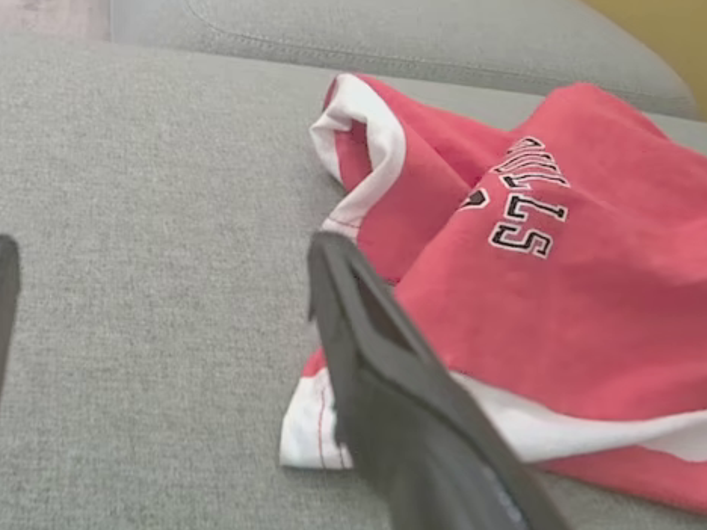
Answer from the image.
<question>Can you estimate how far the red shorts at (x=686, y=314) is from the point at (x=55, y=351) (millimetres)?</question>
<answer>211 millimetres</answer>
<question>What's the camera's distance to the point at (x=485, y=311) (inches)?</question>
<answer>9.8 inches</answer>
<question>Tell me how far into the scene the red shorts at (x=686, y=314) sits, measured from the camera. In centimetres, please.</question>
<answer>28.5 centimetres</answer>
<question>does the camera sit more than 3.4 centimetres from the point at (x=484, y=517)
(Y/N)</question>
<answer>Y</answer>
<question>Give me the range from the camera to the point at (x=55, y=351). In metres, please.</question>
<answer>0.215 metres</answer>
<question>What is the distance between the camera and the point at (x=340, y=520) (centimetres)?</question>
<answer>21.1 centimetres</answer>
